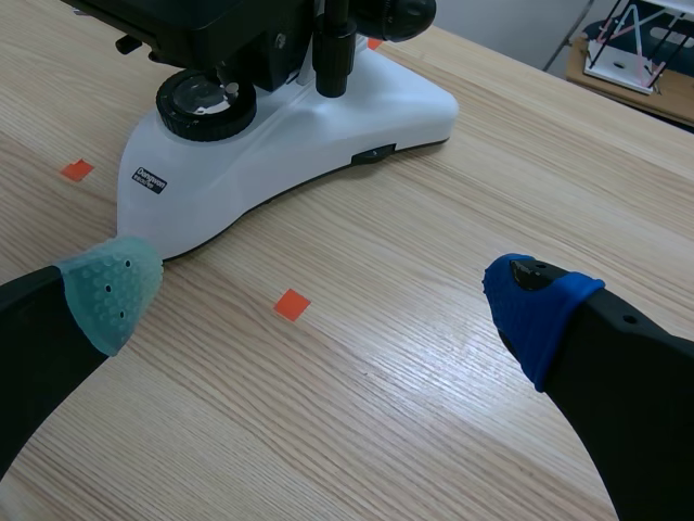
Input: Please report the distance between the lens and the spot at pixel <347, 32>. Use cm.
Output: ~26.1 cm
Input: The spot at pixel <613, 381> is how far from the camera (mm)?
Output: ~76 mm
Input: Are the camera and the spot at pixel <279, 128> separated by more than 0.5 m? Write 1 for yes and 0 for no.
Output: 0
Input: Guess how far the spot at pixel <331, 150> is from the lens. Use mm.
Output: ~333 mm
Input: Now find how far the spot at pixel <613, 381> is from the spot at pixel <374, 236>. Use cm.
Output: ~26.8 cm
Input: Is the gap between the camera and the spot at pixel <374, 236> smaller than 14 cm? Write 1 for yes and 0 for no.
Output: 0
